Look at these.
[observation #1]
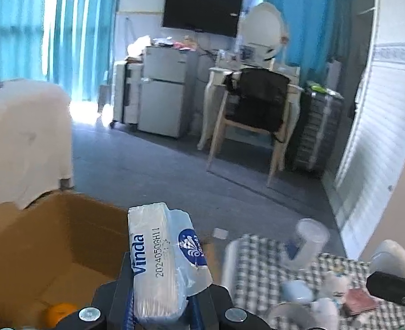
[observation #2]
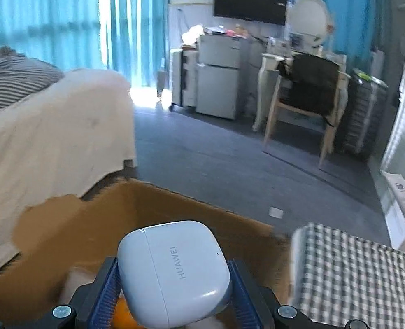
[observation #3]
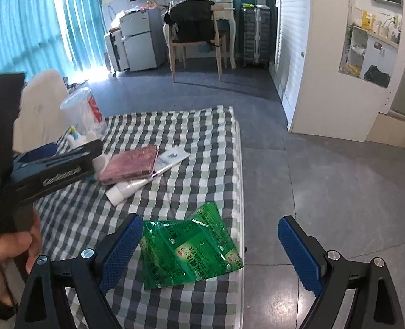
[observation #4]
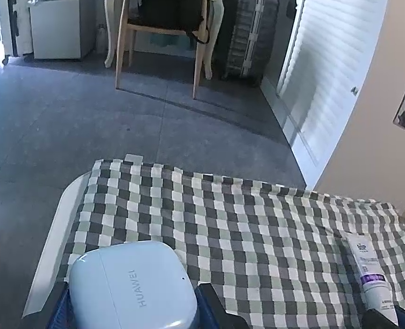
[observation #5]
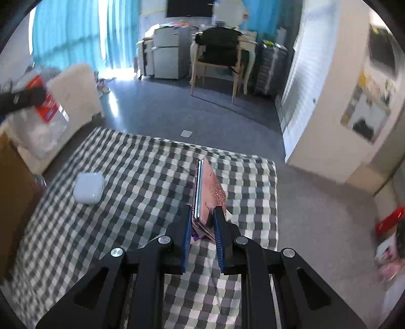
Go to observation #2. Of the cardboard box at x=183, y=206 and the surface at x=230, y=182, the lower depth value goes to the cardboard box at x=183, y=206.
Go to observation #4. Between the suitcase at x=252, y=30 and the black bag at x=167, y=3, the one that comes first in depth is the black bag.
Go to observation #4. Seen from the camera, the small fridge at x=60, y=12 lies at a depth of 1.70 m.
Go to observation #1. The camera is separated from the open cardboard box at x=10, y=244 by 0.28 m.
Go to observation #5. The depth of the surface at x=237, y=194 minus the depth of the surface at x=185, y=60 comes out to -1.67 m.
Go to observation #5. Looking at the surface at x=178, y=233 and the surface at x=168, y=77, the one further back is the surface at x=168, y=77.
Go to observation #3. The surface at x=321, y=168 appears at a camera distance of 0.82 m.
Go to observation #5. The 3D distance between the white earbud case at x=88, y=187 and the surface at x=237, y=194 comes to 0.20 m.
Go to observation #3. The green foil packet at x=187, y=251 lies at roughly 0.14 m from the camera.
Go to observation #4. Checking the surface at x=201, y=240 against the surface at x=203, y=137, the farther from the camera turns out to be the surface at x=203, y=137.
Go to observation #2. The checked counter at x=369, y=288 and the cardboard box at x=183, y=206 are 0.35 m apart.
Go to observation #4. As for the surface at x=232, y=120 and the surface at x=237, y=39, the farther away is the surface at x=237, y=39.
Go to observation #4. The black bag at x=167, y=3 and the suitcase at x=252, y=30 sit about 0.74 m from each other.
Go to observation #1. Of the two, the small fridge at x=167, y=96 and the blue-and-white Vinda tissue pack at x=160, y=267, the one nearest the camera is the blue-and-white Vinda tissue pack.
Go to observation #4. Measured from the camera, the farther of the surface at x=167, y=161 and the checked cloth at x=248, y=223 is the surface at x=167, y=161.
